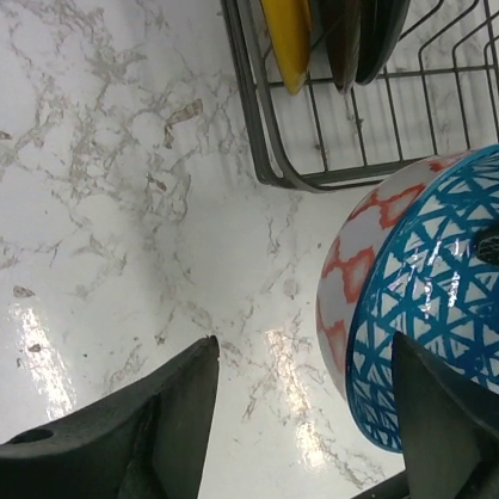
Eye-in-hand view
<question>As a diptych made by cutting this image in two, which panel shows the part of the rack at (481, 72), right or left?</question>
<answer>Right</answer>
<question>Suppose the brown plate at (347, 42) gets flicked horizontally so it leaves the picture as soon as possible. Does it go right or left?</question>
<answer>Right</answer>
